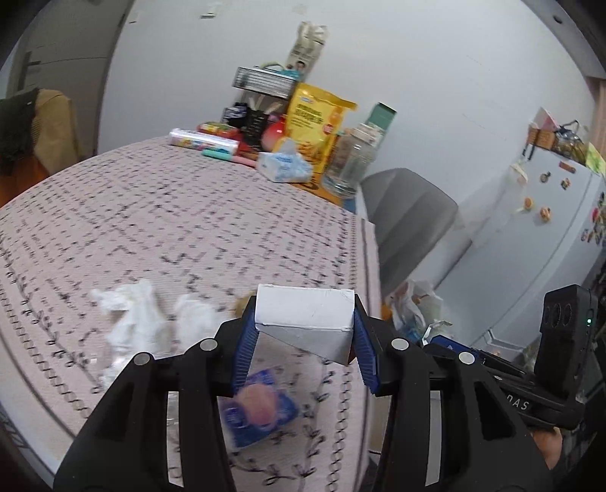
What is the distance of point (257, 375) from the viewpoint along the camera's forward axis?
177mm

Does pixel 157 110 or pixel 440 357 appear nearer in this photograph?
pixel 440 357

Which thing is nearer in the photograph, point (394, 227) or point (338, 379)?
point (338, 379)

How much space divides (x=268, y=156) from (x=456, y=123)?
887 mm

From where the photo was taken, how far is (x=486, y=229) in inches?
34.67

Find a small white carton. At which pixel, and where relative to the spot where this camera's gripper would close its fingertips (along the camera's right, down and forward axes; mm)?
[305,322], offset (2, 4, -21)

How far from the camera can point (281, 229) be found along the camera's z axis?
416mm

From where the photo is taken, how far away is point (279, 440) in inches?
5.79

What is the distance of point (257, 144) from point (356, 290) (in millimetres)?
692

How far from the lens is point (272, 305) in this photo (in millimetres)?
113

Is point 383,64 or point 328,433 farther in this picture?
point 383,64

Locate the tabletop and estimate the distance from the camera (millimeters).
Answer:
(189, 227), 322 millimeters

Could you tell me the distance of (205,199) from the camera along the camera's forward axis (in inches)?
15.63

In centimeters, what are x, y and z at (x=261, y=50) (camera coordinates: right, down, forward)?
(-19.2, -89.4, 79.9)

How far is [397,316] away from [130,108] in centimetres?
203.4

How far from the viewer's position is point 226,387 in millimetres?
61

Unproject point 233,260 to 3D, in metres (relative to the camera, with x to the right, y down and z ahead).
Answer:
(-0.094, 0.024, 0.307)

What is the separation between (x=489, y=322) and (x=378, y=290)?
2.632ft

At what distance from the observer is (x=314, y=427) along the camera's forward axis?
16.7cm
